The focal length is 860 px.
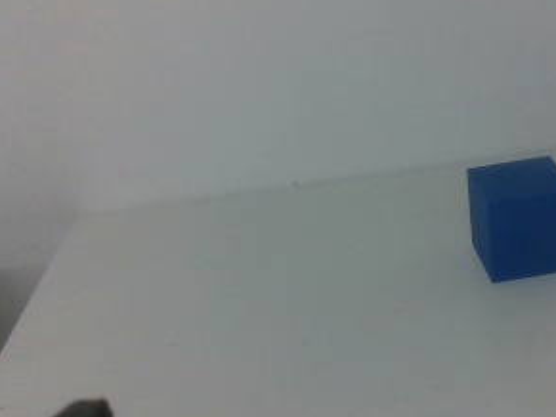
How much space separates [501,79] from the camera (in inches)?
24.34

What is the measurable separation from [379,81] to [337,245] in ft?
0.444

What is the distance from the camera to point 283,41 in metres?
0.617

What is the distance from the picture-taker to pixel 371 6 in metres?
0.603

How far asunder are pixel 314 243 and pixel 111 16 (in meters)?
0.212

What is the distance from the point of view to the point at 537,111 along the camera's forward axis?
626 millimetres

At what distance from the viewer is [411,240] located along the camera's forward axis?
554 mm

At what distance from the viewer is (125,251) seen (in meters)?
0.618

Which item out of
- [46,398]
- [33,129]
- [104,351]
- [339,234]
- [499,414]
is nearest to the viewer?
[499,414]

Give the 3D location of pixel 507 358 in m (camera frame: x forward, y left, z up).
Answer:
(0.419, -0.114, -0.075)

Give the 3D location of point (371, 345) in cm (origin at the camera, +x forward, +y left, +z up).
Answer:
(45.4, -4.9, -7.3)

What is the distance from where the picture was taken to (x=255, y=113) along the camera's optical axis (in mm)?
641

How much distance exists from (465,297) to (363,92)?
20.6 cm

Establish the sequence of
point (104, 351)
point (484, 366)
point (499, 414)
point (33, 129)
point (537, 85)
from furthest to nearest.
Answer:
point (33, 129)
point (537, 85)
point (104, 351)
point (484, 366)
point (499, 414)

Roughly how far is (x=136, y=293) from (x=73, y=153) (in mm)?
155

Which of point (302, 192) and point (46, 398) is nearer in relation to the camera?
point (46, 398)

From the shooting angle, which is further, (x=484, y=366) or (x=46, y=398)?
(x=46, y=398)

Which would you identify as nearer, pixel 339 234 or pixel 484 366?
pixel 484 366

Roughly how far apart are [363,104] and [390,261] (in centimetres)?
14.8

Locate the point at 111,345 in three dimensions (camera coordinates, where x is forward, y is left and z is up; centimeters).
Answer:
(50.7, 9.5, -7.9)

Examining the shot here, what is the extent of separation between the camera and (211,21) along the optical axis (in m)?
0.615

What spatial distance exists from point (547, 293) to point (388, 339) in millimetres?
93

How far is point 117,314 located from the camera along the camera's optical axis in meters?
0.540
